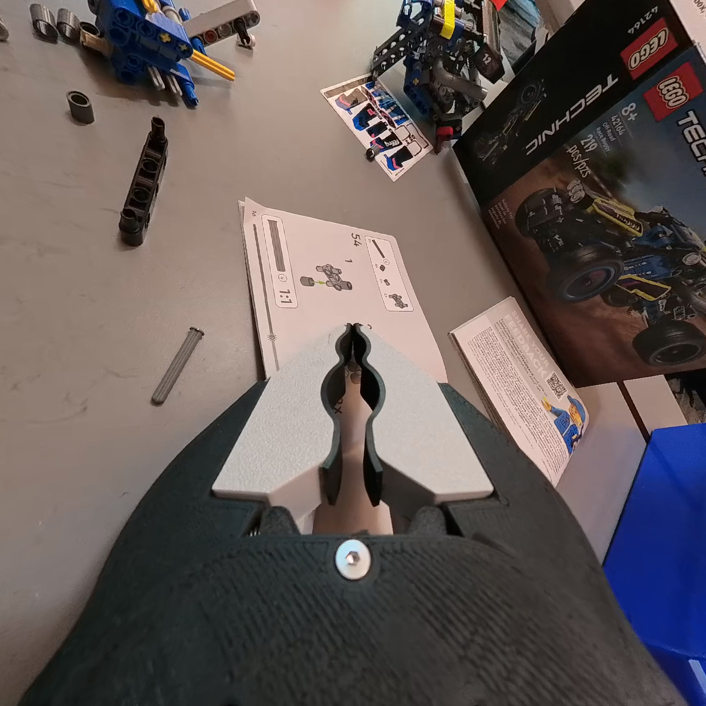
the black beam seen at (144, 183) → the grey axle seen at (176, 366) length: 7.8 centimeters
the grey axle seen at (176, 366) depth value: 11.5 centimeters
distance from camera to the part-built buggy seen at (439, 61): 23.1 centimeters
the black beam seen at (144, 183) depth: 12.3 centimeters
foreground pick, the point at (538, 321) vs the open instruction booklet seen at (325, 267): the open instruction booklet seen at (325, 267)
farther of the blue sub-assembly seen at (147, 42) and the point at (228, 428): the blue sub-assembly seen at (147, 42)
